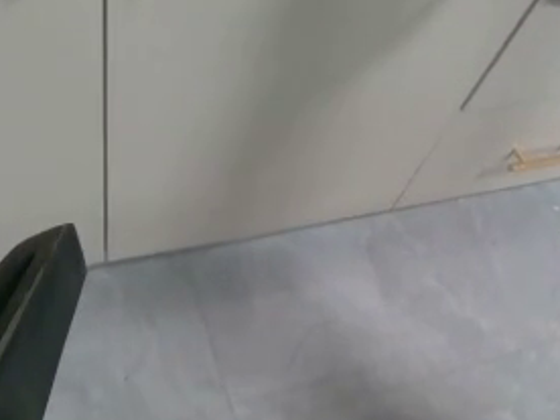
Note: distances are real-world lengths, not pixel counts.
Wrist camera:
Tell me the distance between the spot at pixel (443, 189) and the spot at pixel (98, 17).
About 62.4 cm
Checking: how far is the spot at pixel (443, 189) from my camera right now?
About 96.6 cm
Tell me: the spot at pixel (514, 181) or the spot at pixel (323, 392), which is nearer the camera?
The spot at pixel (323, 392)
